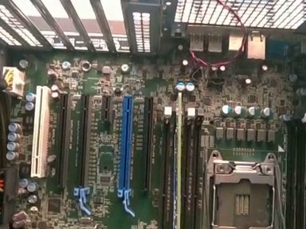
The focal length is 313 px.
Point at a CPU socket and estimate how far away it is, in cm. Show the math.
Position in the image: (243, 200)
Edge pixels: (204, 203), (281, 204)
Span in pixels = √((281 - 204)² + (204 - 203)²) = 77 px
Actual span ≈ 7.8 cm
Distance from the camera = focal length × actual span / span in pixels = 313 × 7.8 / 77 = 31.7 cm
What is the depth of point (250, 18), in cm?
26.6
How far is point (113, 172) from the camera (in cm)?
30.6
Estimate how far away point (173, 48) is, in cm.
31.4
